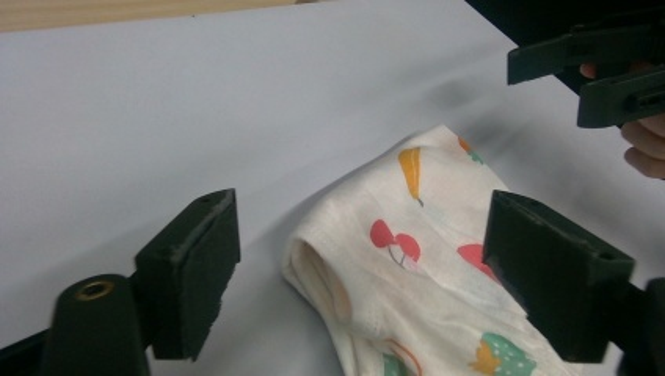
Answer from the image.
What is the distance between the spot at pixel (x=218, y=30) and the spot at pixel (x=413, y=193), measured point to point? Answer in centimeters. roughly 17.7 centimeters
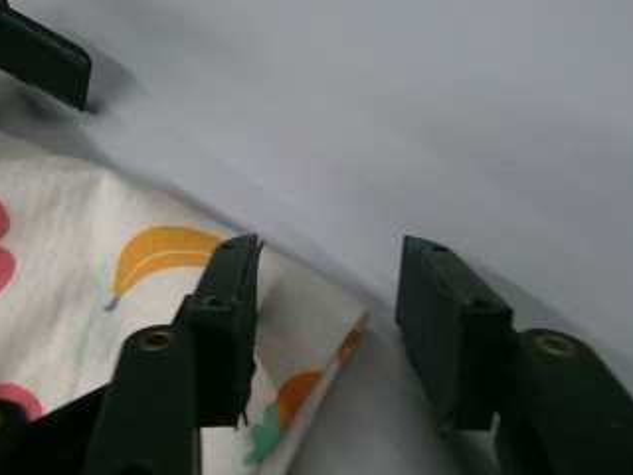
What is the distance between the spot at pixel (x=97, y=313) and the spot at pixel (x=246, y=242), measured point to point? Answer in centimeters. roughly 6.0 centimeters
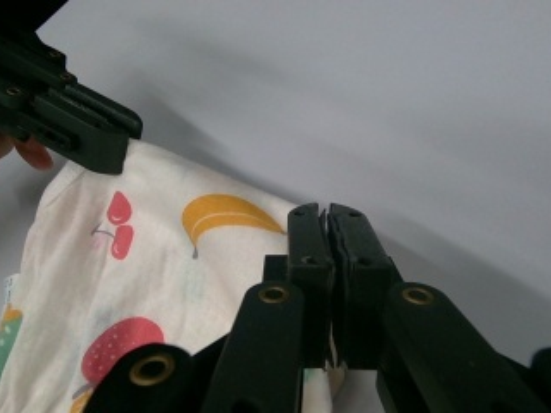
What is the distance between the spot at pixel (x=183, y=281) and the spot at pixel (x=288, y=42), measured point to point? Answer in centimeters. roughly 17.2 centimeters
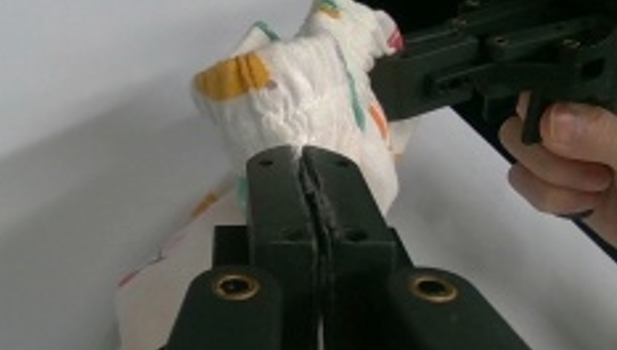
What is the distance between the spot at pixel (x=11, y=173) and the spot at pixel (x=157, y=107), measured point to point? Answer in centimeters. roughly 7.6 centimeters
